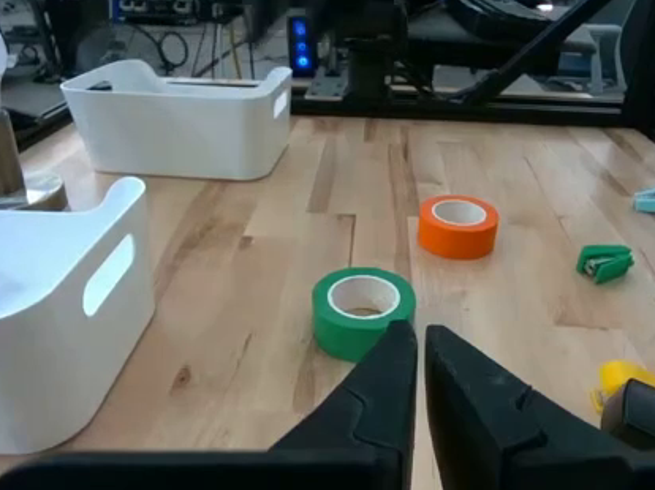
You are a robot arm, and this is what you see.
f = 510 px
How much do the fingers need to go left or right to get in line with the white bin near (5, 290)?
243 millimeters left

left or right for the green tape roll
left

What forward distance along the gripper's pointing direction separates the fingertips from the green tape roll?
approx. 197 millimeters

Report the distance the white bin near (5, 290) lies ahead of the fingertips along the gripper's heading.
approx. 197 millimeters

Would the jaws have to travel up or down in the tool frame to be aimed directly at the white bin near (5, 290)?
down

